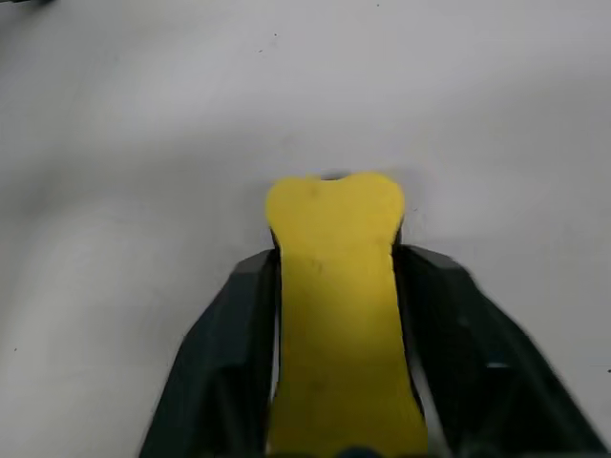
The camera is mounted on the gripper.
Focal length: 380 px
**Say whether the spot at (307,215) is located less than 20cm from the camera that shot this. (Y/N)**
Y

**How much distance lies between the spot at (243,262) and the spot at (272,372), point to point, in centimeters?**
2.6cm

**the depth at the spot at (322,116), in centimeters?**
12.8cm

**Let me know whether the spot at (272,29) is farther from the camera than 7cm. (Y/N)**
Y

